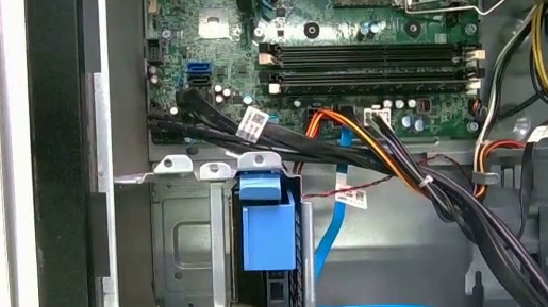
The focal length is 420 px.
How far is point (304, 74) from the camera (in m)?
0.30
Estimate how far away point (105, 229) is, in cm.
15.7
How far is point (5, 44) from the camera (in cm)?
31.9
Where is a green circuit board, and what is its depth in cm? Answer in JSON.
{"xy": [196, 20], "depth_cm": 30.3}
